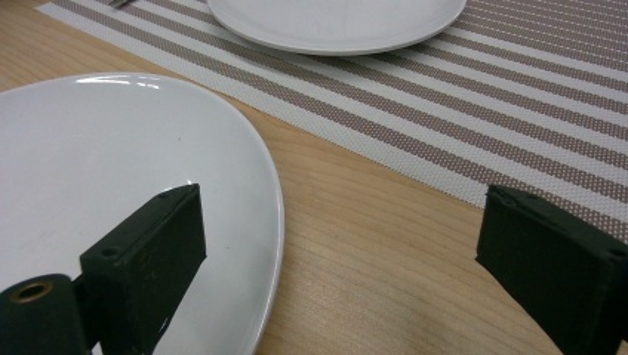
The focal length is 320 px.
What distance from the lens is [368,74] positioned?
211 mm

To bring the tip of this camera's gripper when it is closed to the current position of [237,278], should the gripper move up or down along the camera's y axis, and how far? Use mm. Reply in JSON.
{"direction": "down", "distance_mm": 29}

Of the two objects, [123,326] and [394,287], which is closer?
[123,326]

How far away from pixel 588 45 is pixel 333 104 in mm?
190

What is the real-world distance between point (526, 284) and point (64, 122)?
0.709 feet

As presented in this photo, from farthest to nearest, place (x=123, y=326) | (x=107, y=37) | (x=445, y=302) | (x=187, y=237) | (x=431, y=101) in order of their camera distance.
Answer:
1. (x=107, y=37)
2. (x=431, y=101)
3. (x=445, y=302)
4. (x=187, y=237)
5. (x=123, y=326)

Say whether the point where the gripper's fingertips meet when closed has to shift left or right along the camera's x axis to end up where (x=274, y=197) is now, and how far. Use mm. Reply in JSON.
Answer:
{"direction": "left", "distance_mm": 24}

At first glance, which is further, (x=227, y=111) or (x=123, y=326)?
(x=227, y=111)

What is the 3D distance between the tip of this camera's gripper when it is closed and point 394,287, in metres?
0.047

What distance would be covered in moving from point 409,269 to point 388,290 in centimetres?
1.3

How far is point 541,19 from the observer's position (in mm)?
246

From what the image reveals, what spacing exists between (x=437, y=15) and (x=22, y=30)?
321 millimetres

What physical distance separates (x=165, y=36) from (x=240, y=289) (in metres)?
0.216

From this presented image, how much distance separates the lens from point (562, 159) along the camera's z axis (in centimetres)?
16.6

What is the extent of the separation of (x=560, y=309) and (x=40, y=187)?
0.205 meters

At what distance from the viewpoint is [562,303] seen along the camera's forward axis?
2.53 inches

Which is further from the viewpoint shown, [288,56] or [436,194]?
[288,56]

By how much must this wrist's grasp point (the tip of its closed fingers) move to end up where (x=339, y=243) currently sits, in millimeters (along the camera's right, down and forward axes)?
(3, 21, 30)

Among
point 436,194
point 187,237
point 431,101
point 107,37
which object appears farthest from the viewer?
point 107,37

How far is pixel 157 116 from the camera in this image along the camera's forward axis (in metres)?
0.170

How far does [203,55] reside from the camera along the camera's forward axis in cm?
22.9

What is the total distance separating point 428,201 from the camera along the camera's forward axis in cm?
15.3

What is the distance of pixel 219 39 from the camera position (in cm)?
24.0

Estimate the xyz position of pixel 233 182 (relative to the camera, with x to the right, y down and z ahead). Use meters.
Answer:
(-0.035, 0.002, 0.143)

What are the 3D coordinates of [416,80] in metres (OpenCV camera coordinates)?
(0.067, -0.063, 0.206)

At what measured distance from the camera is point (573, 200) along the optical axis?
0.151 metres

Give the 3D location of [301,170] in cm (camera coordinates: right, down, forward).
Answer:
(-0.6, -0.4, 16.6)
